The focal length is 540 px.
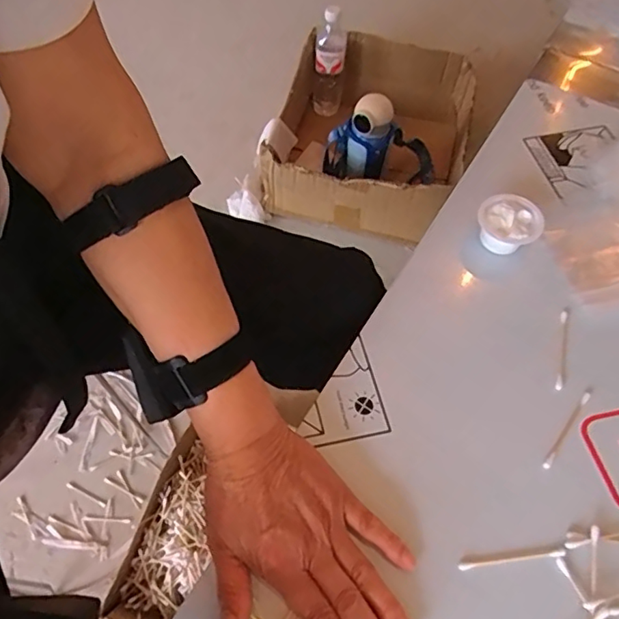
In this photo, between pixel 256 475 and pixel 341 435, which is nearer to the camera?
pixel 256 475

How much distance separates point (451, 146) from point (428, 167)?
0.066 metres

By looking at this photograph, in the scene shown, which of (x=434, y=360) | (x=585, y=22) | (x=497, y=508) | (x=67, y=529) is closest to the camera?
(x=497, y=508)

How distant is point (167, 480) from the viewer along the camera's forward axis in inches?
29.66

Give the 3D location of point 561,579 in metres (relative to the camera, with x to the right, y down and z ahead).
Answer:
(0.161, 0.173, 0.356)

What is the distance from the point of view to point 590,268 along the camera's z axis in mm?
470

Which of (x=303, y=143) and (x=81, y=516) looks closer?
(x=81, y=516)

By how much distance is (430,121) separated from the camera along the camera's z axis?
1.143 m

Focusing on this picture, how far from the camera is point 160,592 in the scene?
68.7cm

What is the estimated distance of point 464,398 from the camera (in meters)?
0.421

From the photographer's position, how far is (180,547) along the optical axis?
69.5cm

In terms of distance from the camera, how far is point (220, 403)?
0.340 meters

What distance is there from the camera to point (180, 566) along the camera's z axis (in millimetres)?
689

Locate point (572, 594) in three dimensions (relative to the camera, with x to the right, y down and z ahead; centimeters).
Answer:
(16.5, 18.0, 35.0)

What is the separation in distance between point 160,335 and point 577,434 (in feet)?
1.010

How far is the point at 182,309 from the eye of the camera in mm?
325

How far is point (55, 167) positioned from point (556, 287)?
1.294ft

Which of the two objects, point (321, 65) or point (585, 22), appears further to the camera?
point (321, 65)

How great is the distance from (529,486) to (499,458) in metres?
0.026

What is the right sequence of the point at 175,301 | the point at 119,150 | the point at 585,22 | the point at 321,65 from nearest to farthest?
the point at 119,150, the point at 175,301, the point at 585,22, the point at 321,65

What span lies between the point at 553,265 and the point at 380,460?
0.234 meters

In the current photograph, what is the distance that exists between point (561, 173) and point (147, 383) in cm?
43.1

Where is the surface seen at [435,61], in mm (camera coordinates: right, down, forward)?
(255, -508, 1114)
